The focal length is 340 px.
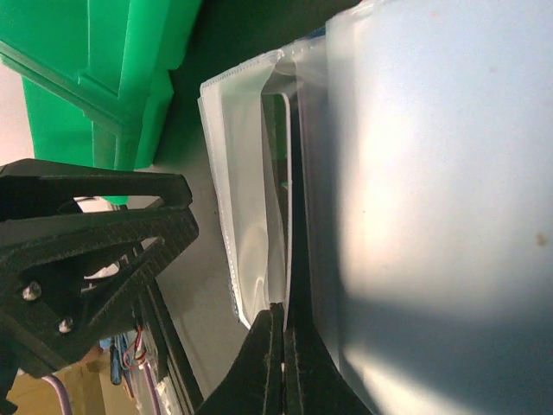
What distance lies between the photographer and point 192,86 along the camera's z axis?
6.70 inches

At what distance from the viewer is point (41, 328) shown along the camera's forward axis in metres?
0.128

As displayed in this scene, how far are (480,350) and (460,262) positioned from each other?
1.6 cm

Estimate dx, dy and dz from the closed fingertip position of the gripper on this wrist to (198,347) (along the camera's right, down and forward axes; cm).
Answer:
(-5.6, 6.6, 14.7)

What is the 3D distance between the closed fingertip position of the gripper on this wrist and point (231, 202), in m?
0.049

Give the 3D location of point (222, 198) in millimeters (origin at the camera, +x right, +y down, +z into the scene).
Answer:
(-19, -4, 128)

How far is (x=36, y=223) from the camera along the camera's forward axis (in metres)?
0.120

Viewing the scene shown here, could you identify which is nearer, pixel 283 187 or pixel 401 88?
pixel 401 88

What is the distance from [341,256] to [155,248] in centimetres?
8.7

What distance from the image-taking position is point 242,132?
4.25 inches

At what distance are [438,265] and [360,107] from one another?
36 mm

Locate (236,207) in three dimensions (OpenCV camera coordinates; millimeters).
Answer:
(-13, 0, 122)

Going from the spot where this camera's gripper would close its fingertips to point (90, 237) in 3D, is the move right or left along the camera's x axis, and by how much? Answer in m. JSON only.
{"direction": "left", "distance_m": 0.070}

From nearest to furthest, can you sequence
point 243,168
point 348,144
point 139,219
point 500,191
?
point 500,191
point 348,144
point 243,168
point 139,219

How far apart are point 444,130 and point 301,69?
41mm

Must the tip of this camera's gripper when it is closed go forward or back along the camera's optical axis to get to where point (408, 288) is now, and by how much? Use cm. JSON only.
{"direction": "back", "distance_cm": 2.5}

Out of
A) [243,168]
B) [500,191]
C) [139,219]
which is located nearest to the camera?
[500,191]

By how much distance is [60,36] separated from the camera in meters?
0.151

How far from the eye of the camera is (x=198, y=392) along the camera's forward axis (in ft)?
0.903

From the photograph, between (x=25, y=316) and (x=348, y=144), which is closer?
(x=348, y=144)

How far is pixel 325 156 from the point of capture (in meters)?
0.084

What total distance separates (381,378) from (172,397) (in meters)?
0.337

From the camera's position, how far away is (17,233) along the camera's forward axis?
0.115 metres

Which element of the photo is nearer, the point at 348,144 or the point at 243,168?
the point at 348,144

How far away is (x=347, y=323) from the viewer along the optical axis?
0.287 feet

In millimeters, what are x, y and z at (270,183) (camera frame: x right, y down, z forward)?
(-1, -7, 99)
